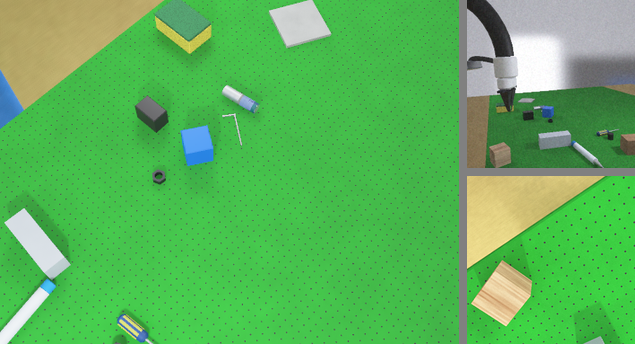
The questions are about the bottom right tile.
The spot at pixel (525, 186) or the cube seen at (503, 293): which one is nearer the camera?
cube seen at (503, 293)
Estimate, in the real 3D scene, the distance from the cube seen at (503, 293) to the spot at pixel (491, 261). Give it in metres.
0.051
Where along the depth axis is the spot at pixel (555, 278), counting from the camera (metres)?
0.260
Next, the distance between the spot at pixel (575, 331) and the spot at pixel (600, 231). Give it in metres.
0.126
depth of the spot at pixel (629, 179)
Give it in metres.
0.236
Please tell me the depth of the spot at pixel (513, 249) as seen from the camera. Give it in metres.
0.249
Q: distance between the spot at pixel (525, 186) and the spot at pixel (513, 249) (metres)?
0.828
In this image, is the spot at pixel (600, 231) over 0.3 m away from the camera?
No
